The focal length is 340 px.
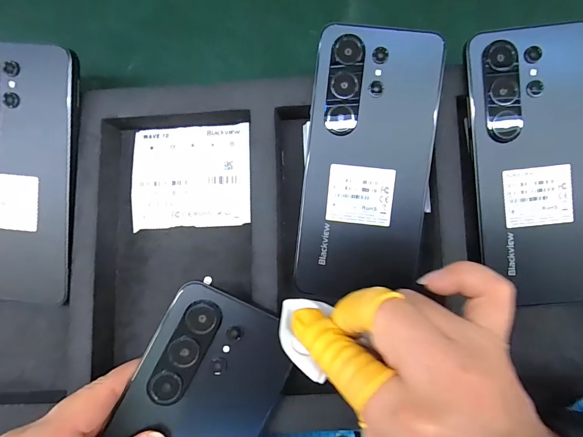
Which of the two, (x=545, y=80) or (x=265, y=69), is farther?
(x=265, y=69)

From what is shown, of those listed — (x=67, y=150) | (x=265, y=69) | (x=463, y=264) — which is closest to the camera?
(x=463, y=264)

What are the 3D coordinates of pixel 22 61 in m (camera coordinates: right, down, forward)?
(-0.170, -0.101, 0.237)

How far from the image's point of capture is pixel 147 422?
0.190m

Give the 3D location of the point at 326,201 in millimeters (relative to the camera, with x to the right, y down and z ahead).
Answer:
(23, -11, 212)

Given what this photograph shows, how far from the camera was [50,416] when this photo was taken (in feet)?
0.562

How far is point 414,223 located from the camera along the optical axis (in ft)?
0.663

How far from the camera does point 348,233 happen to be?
0.212 m

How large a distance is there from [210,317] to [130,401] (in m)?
0.059

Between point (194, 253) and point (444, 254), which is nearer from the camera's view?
point (444, 254)

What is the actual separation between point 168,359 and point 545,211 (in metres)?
0.237

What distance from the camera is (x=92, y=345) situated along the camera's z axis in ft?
0.740

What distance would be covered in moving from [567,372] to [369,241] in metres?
0.155

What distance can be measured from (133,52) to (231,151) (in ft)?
0.412

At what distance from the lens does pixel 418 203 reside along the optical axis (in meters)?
0.201

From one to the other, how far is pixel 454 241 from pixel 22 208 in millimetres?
279

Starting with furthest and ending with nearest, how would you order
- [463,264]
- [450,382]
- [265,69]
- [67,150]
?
[265,69] > [67,150] > [463,264] > [450,382]

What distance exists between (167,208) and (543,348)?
0.888 ft

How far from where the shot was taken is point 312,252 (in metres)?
0.216

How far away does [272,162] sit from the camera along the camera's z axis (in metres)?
0.220

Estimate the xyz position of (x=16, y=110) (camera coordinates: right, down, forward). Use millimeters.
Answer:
(-176, -70, 240)

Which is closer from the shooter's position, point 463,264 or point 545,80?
point 463,264

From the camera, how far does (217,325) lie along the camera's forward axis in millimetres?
196
